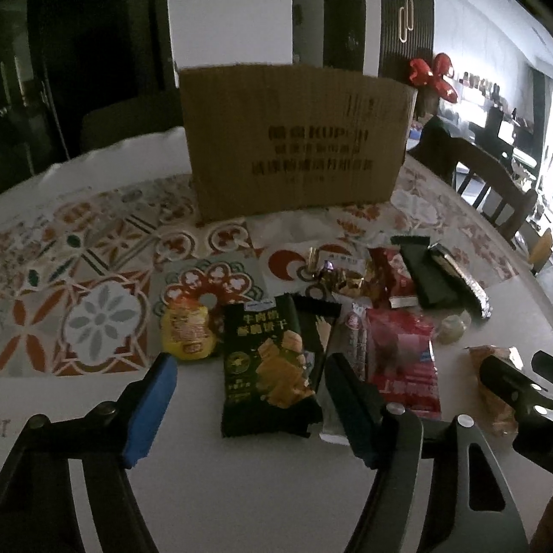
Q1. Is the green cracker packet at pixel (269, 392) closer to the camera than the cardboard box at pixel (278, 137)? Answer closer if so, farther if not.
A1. closer

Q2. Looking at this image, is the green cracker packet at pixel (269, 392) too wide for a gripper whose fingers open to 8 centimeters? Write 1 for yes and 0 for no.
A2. 0

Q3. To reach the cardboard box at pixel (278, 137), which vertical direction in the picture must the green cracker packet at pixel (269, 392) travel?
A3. up

